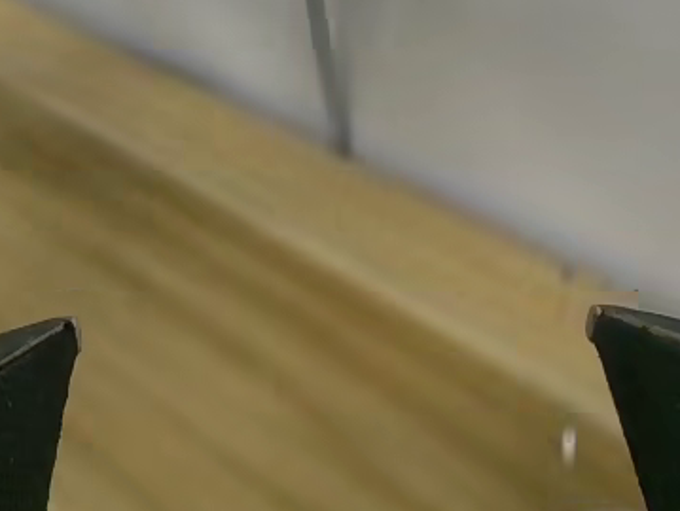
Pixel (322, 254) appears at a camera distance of 30.2 centimetres.
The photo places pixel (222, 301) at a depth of 28.9 centimetres.
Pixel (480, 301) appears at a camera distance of 28.9 centimetres.
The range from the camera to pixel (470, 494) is 24.1 centimetres.
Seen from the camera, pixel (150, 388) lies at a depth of 26.5 centimetres.
